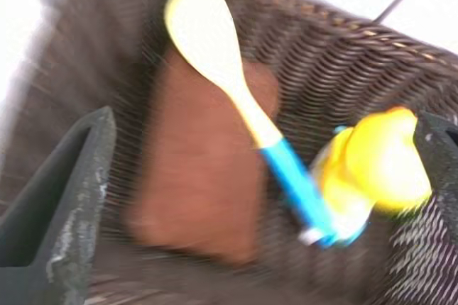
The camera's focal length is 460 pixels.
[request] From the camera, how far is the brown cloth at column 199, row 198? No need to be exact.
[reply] Relative to the camera, the brown cloth at column 199, row 198 sits at a depth of 0.28 m.
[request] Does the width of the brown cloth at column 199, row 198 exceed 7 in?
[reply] No.
